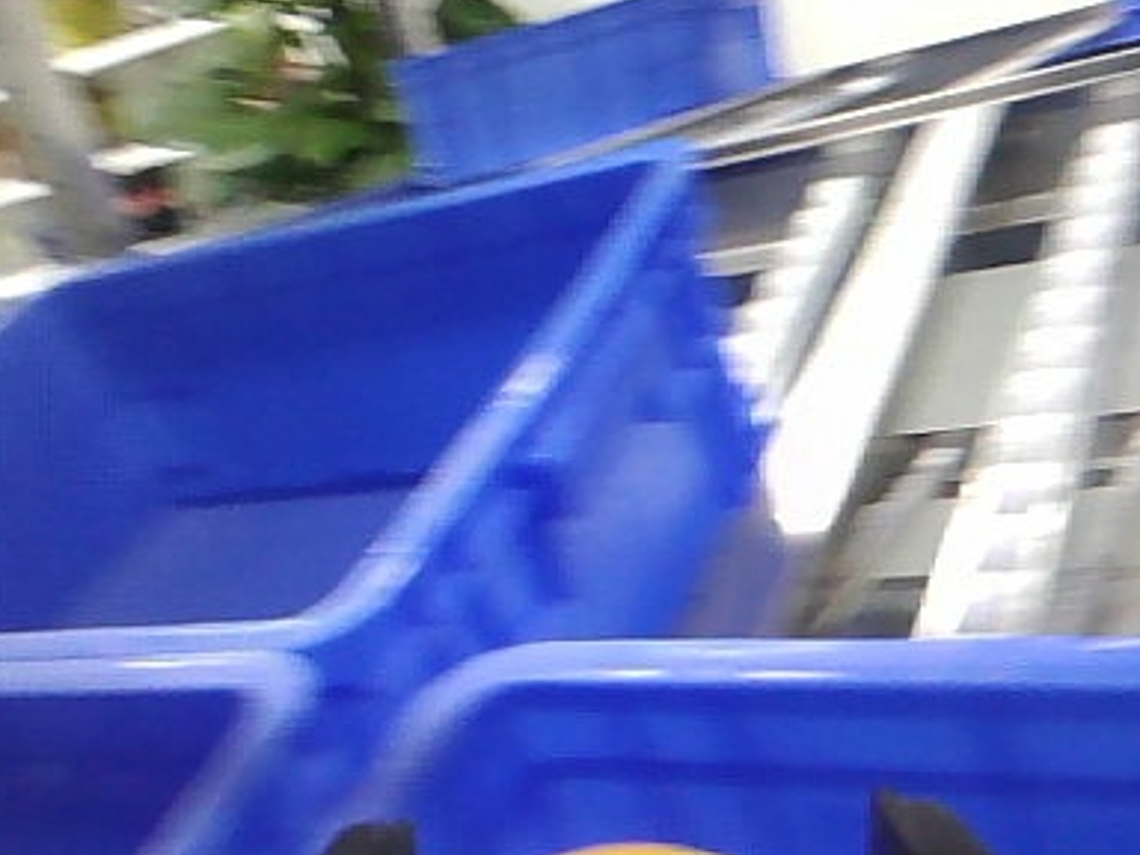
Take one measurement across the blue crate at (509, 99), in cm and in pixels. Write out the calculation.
Real size ≈ 47.7 cm
Edges: (411, 128), (765, 28)
Size in the image = √((765 - 411)² + (128 - 28)²) = 368 px
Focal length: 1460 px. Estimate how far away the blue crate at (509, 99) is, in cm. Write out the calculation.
Depth = focal length · real size / size in the image = 1460 · 47.7 / 368 = 189.2 cm
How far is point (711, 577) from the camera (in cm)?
63.7
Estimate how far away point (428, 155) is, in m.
1.898
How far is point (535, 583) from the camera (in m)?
0.514
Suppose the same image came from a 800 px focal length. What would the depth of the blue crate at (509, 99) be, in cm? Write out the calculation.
Depth = focal length · real size / size in the image = 800 · 47.7 / 368 = 103.7 cm
